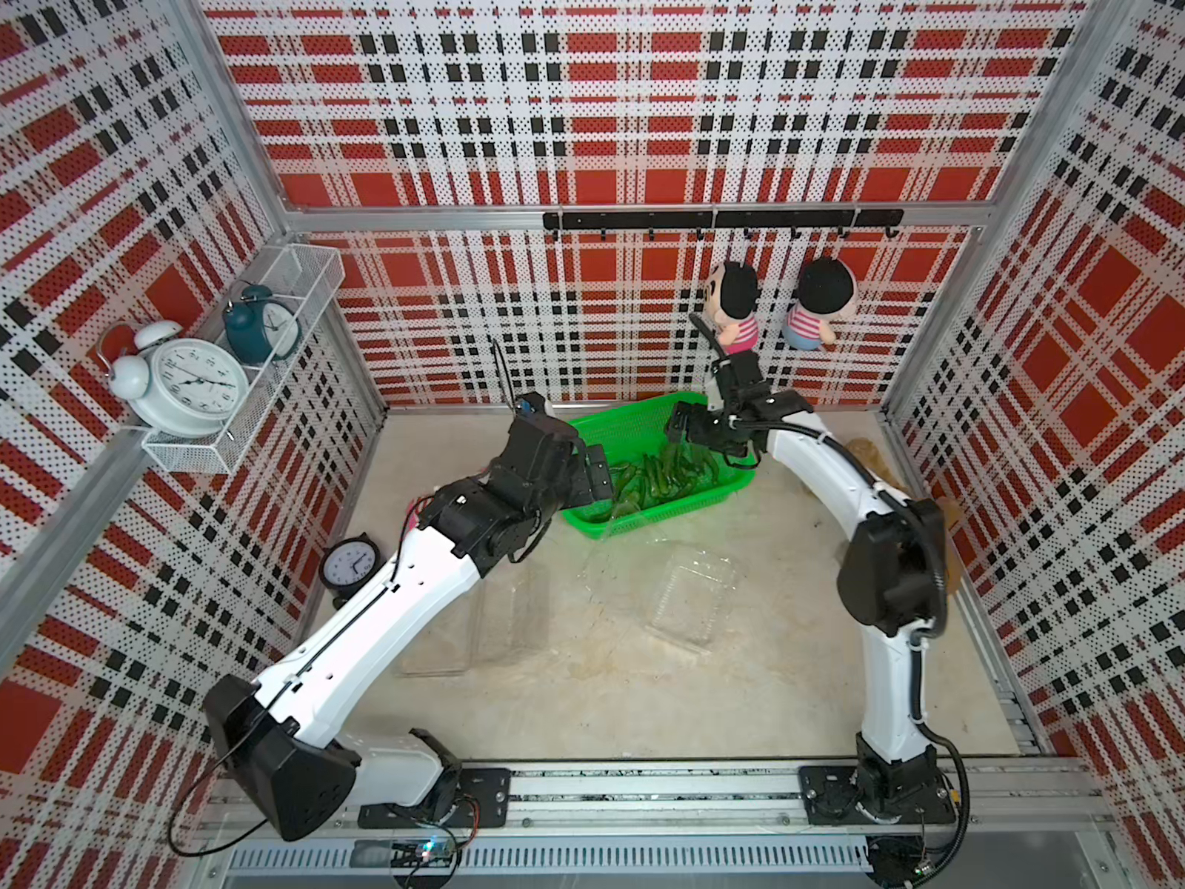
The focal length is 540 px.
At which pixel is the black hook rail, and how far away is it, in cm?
(792, 221), 91.5 cm
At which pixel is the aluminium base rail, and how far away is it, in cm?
(568, 828), 73.5 cm
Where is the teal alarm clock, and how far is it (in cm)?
(260, 327), 72.4 cm
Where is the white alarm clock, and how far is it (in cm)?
(173, 385), 62.3 cm
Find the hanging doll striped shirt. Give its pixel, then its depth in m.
(826, 289), 0.940 m
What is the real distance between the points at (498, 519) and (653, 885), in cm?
55.7
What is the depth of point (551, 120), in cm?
81.6
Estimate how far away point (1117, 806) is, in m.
0.729
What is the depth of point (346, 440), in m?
1.160
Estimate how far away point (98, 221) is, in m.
0.601
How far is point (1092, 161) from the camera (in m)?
0.753
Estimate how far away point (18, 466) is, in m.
0.521
